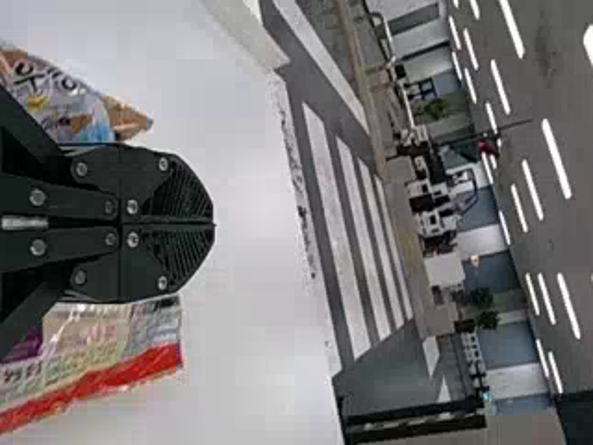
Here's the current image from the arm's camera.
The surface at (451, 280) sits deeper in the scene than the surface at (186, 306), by 8.12 m.
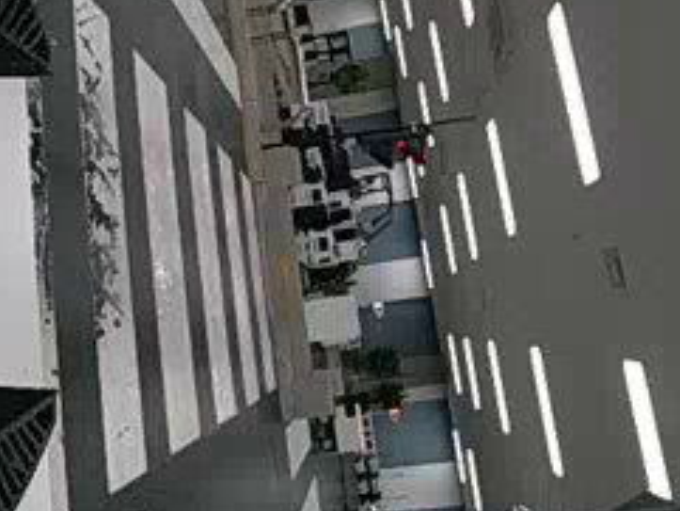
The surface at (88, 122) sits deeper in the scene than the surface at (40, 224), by 0.52 m.
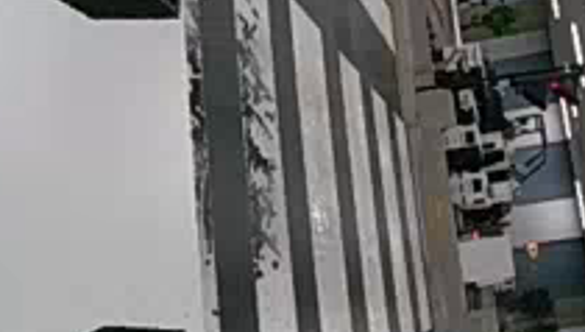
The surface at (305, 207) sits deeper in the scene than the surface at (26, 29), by 2.75 m.
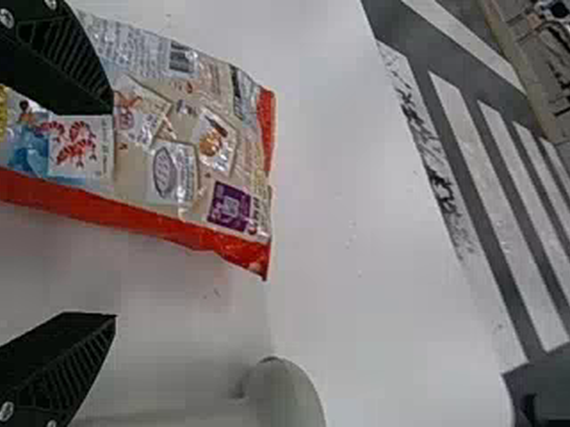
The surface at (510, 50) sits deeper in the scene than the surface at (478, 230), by 3.42 m.
